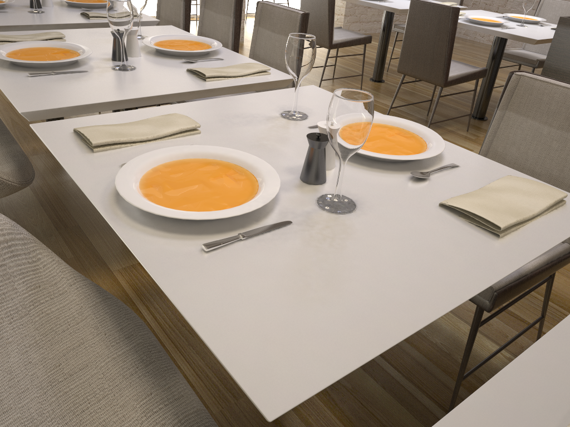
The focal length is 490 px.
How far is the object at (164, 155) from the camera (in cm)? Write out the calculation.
Edges: (115, 182), (280, 182)
True size ≈ 33.2 cm
Size in the image = 280 - 115 = 165 px
Distance = focal length × true size / size in the image = 490 × 33.2 / 165 = 98.6 cm
